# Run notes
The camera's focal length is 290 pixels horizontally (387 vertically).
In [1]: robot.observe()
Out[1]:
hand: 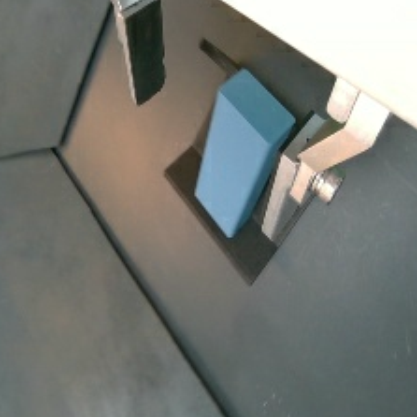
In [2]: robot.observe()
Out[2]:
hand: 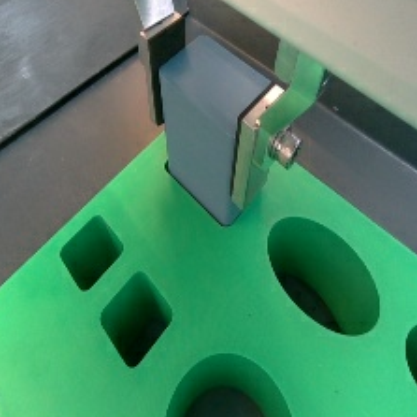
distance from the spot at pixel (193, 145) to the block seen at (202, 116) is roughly 2 cm
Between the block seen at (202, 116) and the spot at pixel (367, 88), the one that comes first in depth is the spot at pixel (367, 88).
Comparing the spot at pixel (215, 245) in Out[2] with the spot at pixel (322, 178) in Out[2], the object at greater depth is the spot at pixel (322, 178) in Out[2].
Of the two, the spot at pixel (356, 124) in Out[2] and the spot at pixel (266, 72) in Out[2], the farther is the spot at pixel (266, 72) in Out[2].
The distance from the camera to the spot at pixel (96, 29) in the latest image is 29 cm.
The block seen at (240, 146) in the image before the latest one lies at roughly 21 cm from the camera.
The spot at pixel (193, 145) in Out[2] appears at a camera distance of 14 cm.
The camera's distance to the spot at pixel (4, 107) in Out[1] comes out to 37 cm.
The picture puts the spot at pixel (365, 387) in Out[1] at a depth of 27 cm.
